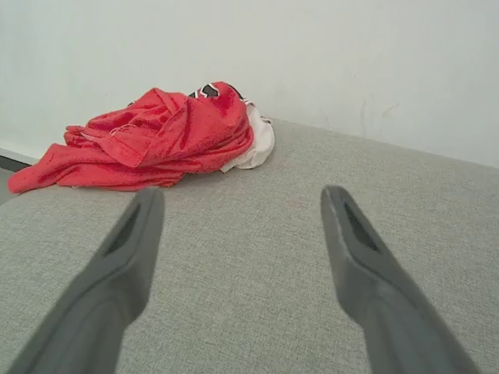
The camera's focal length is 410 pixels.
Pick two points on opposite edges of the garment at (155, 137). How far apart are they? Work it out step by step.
True size: about 21.2 cm
Edge pixels: (49, 149), (251, 128)
Size in the image = sqrt((251 - 49)^2 + (149 - 128)^2) = 203 px
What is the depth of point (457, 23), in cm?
55.2
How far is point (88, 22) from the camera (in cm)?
76.3
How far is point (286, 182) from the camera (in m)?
0.388
